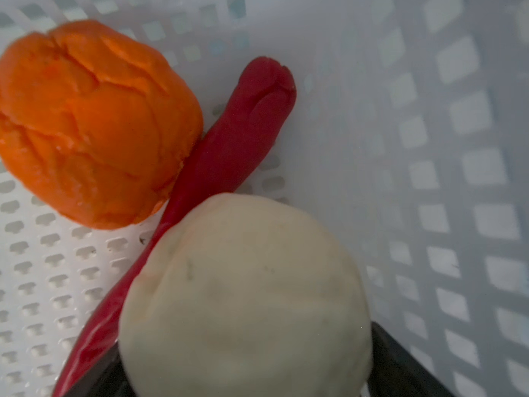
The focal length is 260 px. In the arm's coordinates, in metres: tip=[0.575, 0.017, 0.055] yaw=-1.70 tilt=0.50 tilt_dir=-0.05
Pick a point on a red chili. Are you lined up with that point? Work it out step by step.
Red chili: pixel (237, 144)
Where the gripper would land: (250, 300)
Error right in the image ≈ -0.003 m
Error up in the image ≈ 0.067 m
Image right, in the arm's axes = (cos(yaw), sin(yaw)) = (cos(-1.70), sin(-1.70)) = (-0.129, -0.992)
Image up, in the arm's axes = (-sin(yaw), cos(yaw)) = (0.992, -0.129)
Move = error right × image right + error up × image up = -0.003 × (-0.129, -0.992) + 0.067 × (0.992, -0.129) = (0.067, -0.006) m
Target = tip + move = (0.575, 0.017) + (0.067, -0.006) = (0.642, 0.011) m
Length of the move = √(0.067² + (-0.006)²) = 0.067 m
Lined up (within 0.02 m)? 0.067 ≥ 0.02, so no
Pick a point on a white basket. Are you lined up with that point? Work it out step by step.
White basket: pixel (6, 282)
Where the gripper would land: (250, 300)
Error right in the image ≈ -0.124 m
Error up in the image ≈ 0.009 m
Image right, in the arm's axes = (cos(yaw), sin(yaw)) = (cos(-1.70), sin(-1.70)) = (-0.129, -0.992)
Image up, in the arm's axes = (-sin(yaw), cos(yaw)) = (0.992, -0.129)
Move = error right × image right + error up × image up = -0.124 × (-0.129, -0.992) + 0.009 × (0.992, -0.129) = (0.025, 0.122) m
Target = tip + move = (0.575, 0.017) + (0.025, 0.122) = (0.600, 0.139) m
Length of the move = √(0.025² + 0.122²) = 0.125 m
Lined up (within 0.02 m)? 0.125 ≥ 0.02, so no
